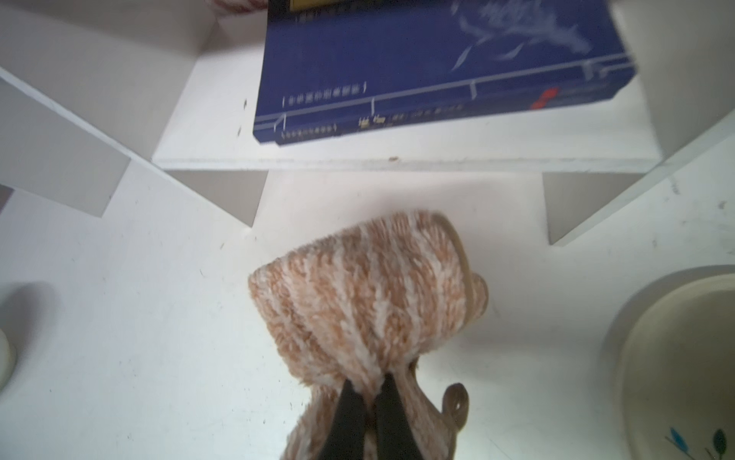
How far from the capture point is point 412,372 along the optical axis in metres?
0.08

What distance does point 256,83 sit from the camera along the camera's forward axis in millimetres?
195

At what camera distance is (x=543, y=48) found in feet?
0.44

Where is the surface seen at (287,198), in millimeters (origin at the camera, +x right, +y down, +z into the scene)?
(-95, -32, 306)

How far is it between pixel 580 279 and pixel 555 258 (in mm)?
24

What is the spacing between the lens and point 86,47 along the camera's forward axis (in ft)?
0.51

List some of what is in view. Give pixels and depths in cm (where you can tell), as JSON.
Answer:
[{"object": "blue book", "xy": [418, 60], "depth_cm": 14.9}, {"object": "cloth", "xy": [358, 303]}]

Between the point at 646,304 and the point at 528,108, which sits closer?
the point at 528,108

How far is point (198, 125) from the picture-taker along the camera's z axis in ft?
0.64

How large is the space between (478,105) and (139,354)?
38.1 cm

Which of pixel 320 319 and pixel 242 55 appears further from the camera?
pixel 242 55

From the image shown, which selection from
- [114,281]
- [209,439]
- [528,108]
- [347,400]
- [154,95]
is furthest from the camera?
[114,281]

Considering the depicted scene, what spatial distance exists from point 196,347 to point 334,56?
283 mm

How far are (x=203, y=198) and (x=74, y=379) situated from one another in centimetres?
24.5

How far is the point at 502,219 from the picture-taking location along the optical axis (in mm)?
250

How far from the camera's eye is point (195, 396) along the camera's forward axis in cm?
24.8

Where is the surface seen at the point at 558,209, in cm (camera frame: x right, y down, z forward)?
(16.9, -1.6, 22.7)

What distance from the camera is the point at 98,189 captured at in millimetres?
346
